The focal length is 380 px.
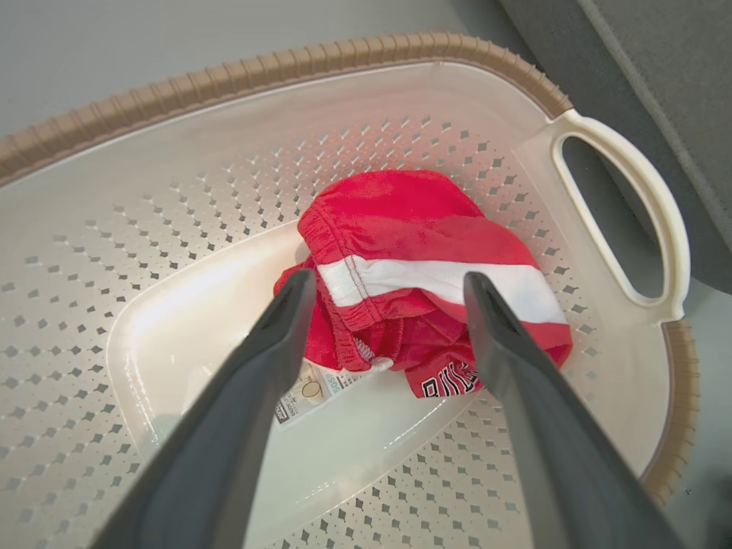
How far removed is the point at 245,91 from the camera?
0.465 ft

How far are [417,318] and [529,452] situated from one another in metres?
0.159

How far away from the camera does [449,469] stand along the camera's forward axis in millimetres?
243

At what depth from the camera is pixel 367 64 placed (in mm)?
157

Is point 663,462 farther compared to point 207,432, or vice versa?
point 663,462

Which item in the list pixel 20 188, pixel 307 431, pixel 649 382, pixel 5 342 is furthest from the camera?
pixel 307 431

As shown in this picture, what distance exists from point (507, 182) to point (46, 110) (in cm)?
32.1

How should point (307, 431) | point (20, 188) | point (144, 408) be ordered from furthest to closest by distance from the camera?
point (307, 431) → point (144, 408) → point (20, 188)

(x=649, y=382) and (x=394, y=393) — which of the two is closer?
(x=649, y=382)

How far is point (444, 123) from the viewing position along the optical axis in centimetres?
20.8

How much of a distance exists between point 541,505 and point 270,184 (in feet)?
0.640

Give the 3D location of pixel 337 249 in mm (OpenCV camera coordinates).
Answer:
(-14, -13, 193)

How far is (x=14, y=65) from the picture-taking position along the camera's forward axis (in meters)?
0.260

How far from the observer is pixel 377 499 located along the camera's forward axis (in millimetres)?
250

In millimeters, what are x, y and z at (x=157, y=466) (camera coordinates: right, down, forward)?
(-32, 29, 58)

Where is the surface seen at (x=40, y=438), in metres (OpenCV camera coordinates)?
(-0.139, 0.070, 0.160)

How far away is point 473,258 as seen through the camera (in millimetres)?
202

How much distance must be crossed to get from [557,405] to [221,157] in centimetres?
16.4

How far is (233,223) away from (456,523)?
214mm

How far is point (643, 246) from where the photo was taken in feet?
1.221

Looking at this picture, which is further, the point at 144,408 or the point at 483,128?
the point at 144,408

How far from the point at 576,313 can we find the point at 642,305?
3.9 cm

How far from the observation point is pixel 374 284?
189 mm
